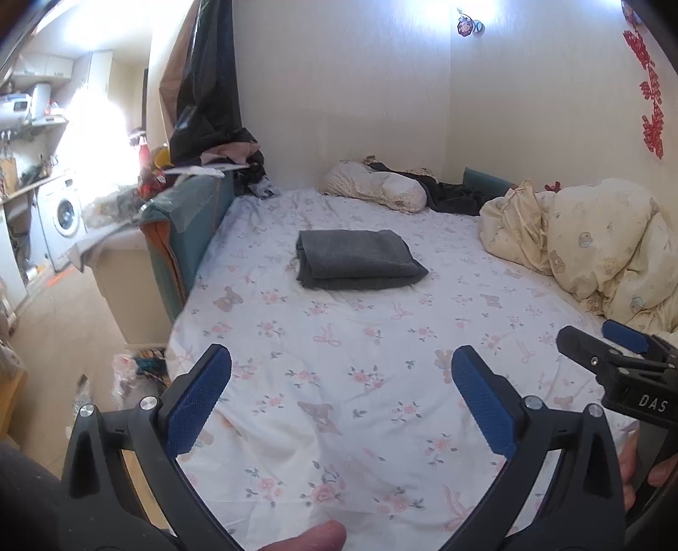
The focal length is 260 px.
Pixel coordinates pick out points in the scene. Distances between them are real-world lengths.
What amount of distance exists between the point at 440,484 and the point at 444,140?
2.05m

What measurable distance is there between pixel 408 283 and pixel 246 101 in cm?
145.1

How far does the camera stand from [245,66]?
113.4cm

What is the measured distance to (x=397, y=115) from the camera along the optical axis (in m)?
1.53

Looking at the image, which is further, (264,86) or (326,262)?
(264,86)

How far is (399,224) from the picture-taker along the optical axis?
1029 mm

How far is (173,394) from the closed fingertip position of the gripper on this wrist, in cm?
8.5

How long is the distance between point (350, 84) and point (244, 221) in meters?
1.19

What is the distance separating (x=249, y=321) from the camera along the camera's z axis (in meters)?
0.46

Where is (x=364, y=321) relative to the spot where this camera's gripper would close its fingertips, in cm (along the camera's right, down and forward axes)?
(4.7, 5.9, 36.3)

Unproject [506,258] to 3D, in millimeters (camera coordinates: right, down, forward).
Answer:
(565, -46, 761)

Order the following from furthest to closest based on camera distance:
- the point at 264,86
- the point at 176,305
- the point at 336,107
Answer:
the point at 336,107 → the point at 264,86 → the point at 176,305

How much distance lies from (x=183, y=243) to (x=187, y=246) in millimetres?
20

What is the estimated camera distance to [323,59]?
4.063ft

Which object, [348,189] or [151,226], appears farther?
[348,189]

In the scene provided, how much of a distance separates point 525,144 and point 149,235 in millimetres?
1645

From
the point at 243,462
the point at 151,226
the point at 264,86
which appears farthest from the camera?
the point at 264,86

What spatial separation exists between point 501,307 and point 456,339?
0.614ft

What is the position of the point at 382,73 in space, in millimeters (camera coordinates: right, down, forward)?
(281, -1329, 1359)

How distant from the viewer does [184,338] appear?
39.1cm

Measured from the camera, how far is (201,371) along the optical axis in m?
0.08

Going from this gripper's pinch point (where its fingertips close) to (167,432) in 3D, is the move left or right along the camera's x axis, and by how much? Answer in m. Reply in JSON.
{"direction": "left", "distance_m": 0.050}

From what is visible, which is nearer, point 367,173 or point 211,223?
point 211,223

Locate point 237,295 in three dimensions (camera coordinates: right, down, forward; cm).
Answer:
(-21.7, 4.8, 51.7)

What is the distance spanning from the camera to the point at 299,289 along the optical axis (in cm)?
56.4

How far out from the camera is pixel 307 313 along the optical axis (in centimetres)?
50.0

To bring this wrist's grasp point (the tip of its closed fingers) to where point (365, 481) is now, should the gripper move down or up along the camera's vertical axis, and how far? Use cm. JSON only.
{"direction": "down", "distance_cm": 20.0}
